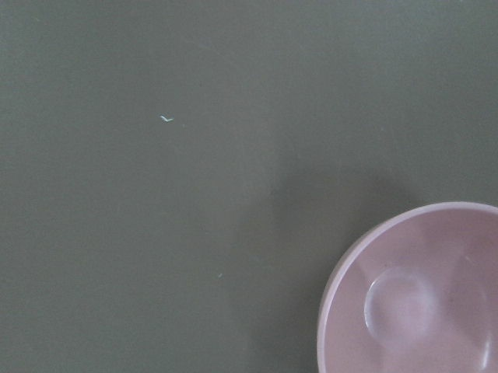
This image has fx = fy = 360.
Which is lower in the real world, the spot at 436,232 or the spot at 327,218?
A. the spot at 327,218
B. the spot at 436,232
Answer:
A
